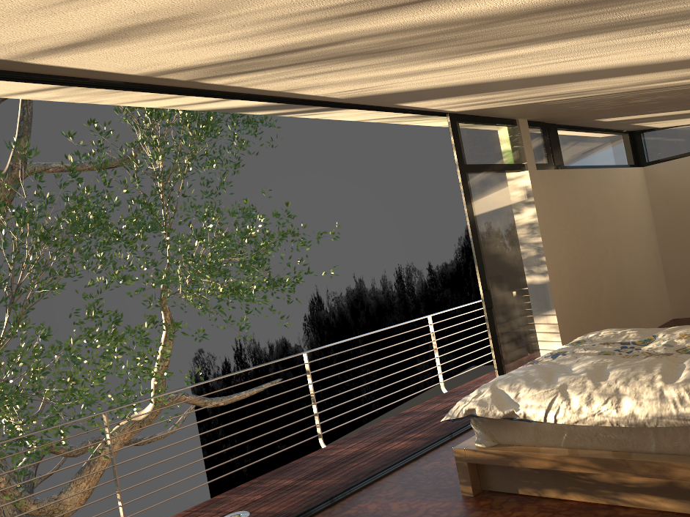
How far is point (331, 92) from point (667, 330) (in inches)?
101

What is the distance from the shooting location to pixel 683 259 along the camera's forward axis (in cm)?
789

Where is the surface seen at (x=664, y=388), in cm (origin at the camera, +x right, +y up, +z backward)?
(145, -59, -286)

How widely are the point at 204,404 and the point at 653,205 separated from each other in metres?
8.37

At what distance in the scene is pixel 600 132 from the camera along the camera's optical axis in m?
7.54

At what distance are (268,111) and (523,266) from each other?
2643 mm

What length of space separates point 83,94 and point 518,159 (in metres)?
3.85

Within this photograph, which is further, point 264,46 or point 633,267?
point 633,267

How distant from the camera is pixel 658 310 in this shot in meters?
7.77

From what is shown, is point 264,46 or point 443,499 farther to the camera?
point 443,499

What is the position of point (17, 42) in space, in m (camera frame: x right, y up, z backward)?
(-1.22, 0.81, -2.49)

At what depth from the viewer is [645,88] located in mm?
4552

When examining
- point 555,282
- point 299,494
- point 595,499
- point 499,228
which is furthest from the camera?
point 555,282

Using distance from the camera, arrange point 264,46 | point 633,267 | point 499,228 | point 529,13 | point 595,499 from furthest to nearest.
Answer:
point 633,267 → point 499,228 → point 595,499 → point 264,46 → point 529,13

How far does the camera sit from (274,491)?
4.30 meters

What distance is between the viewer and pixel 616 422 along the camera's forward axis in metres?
2.96

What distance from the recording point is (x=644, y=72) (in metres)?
3.89

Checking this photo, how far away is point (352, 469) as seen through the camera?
445 cm

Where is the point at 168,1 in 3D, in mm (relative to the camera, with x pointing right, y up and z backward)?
(-562, 823, -2097)

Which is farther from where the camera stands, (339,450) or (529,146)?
(529,146)

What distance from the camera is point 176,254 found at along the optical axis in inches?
279

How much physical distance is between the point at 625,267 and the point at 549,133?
75.0 inches

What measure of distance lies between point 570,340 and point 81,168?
9.21 meters
